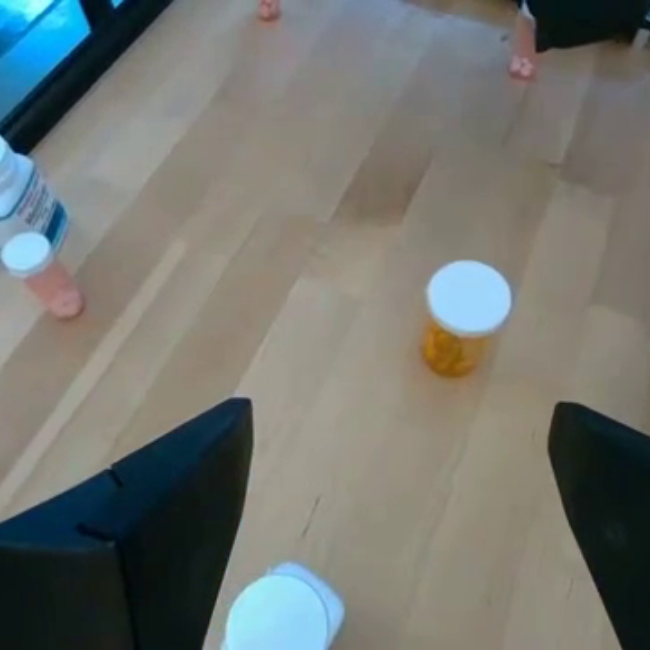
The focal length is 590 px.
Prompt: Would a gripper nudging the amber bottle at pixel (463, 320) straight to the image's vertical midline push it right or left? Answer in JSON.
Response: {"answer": "left"}

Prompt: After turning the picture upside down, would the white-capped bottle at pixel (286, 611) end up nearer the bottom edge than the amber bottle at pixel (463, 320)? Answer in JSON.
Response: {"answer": "no"}

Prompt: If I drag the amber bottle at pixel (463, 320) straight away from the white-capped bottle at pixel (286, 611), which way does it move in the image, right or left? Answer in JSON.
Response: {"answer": "right"}

